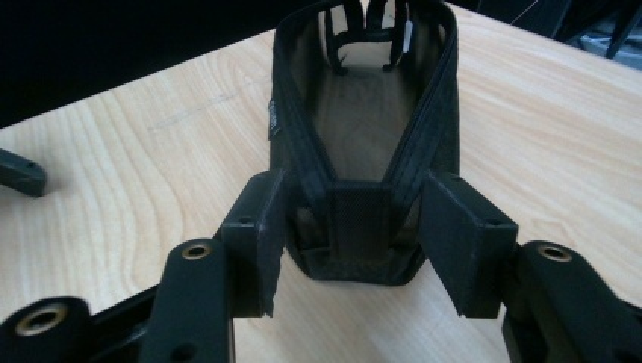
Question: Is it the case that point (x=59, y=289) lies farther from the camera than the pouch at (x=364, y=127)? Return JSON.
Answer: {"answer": false}

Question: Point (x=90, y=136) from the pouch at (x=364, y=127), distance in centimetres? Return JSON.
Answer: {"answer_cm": 20.6}

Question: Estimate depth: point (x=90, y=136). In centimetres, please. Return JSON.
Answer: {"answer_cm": 24.7}

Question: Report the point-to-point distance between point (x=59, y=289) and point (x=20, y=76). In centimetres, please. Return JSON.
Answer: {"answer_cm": 25.0}

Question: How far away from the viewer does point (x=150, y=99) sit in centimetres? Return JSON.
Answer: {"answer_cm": 27.7}

